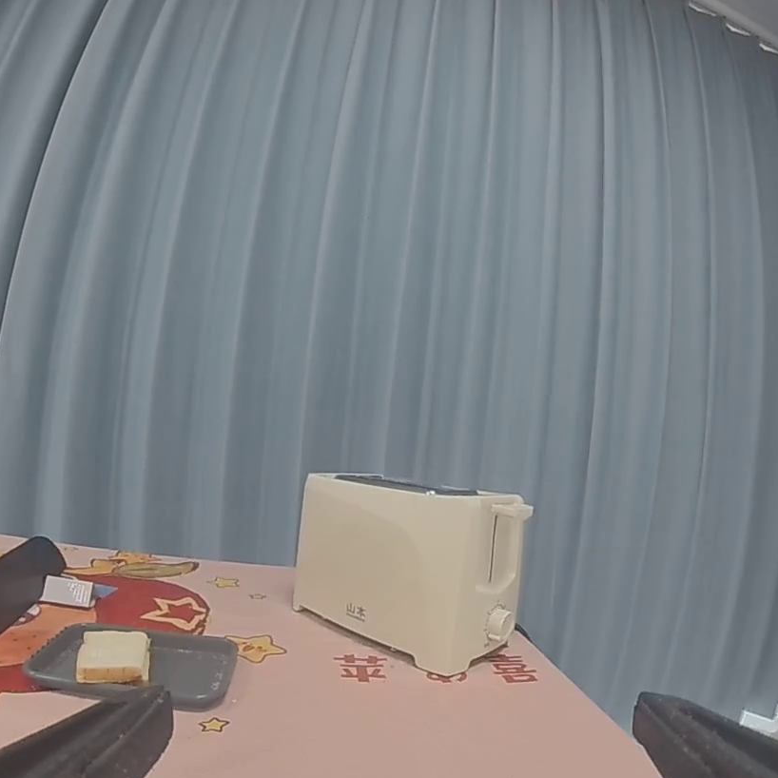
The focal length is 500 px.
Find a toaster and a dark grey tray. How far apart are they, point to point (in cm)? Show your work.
Toaster: at (403, 564), depth ≈ 44.1 cm
Dark grey tray: at (194, 666), depth ≈ 37.0 cm
Offset in the image plane ≈ 18.7 cm
Depth offset = 44.1 - 37.0 = 7.1 cm
Total distance = √(offset in the image plane² + depth offset²) = √(18.7² + 7.1²) = 20.0 cm
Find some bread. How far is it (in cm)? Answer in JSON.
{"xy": [112, 655], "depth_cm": 31.7}
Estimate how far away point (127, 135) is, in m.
1.060
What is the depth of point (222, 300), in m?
1.153
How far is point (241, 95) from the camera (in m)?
1.126
